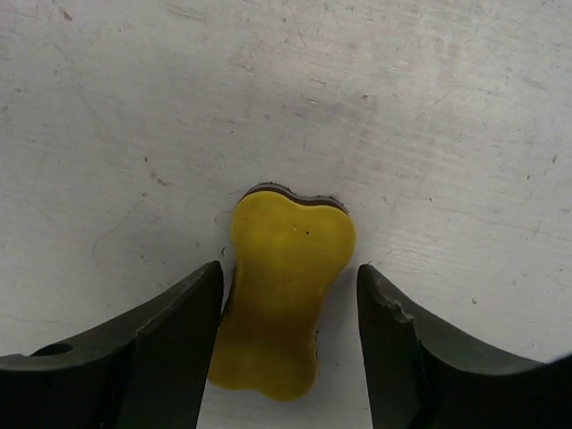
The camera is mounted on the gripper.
1. does the spot at pixel [493, 380] sit closer to the lens than the eraser @ [285, 271] does
[a] No
[b] Yes
b
2. Estimate how far from the lens the spot at pixel [471, 297] is.
[a] 6 in
[b] 14 in
[c] 3 in
[d] 1 in
a
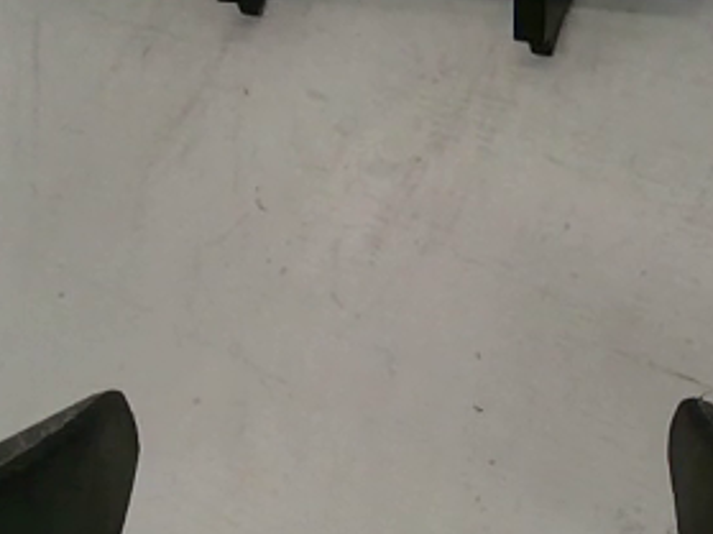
3. does the spot at pixel [642, 108] sit closer to the lens than the spot at pixel [259, 208] does
[a] No
[b] Yes
b
4. Estimate how far from the lens the spot at pixel [274, 412] is.
[a] 9 in
[b] 16 in
b
